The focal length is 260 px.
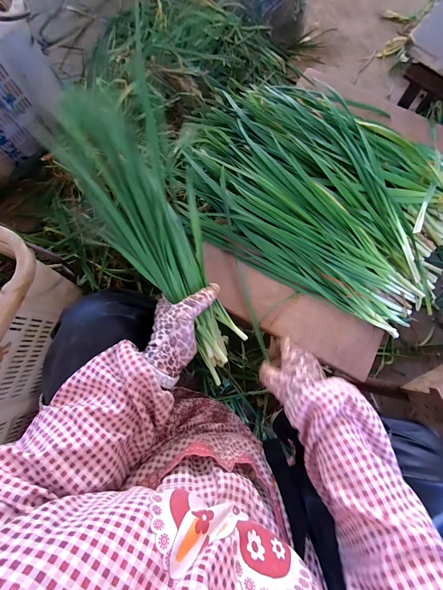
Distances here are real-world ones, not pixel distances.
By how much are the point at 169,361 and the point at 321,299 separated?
27.2 centimetres

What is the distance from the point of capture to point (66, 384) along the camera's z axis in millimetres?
303

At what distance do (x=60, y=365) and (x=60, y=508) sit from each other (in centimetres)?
16.3

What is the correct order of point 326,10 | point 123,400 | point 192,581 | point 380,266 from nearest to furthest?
1. point 192,581
2. point 123,400
3. point 380,266
4. point 326,10

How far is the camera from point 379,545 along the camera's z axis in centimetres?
23.0

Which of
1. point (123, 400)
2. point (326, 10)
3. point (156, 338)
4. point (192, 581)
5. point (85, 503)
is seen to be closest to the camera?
point (192, 581)

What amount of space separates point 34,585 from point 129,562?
5.8 centimetres

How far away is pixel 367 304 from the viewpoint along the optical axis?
0.415 metres

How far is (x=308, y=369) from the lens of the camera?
0.334 m

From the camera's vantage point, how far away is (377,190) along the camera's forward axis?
1.372 feet

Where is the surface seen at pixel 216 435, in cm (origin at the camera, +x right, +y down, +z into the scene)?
(-0.8, 22.1, 40.2)

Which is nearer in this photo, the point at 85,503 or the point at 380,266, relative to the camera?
the point at 85,503

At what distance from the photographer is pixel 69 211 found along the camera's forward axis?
662mm

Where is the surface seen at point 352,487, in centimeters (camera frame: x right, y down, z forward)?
(13.2, 19.3, 25.8)

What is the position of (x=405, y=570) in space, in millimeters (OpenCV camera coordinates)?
(153, 229, 213)

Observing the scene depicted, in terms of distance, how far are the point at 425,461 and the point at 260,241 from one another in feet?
1.255

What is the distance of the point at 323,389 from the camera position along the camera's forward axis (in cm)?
29.2

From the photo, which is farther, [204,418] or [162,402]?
[204,418]

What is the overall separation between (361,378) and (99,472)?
0.388m

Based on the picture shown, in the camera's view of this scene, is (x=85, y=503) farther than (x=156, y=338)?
No

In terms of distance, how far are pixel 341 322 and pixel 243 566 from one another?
338 millimetres

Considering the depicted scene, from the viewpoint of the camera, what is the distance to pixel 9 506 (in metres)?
0.219

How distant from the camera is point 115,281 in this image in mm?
708
